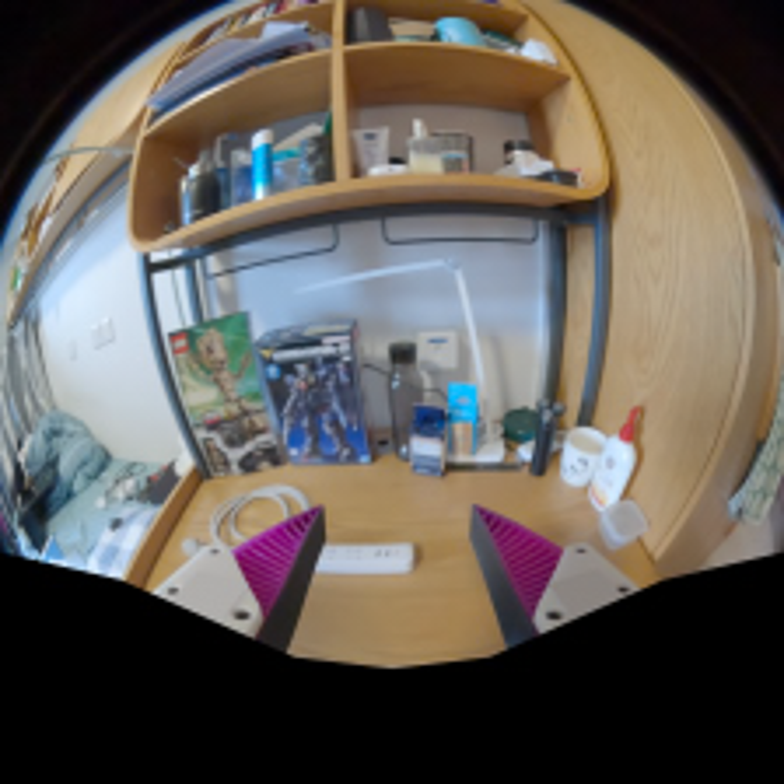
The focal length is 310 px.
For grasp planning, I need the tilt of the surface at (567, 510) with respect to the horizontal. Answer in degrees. 0°
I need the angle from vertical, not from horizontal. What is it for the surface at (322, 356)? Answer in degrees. 1°
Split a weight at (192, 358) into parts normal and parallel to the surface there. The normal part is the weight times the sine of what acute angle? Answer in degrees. 5°
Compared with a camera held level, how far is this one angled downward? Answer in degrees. 26°
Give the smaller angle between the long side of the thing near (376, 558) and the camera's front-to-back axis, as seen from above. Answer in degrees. 87°
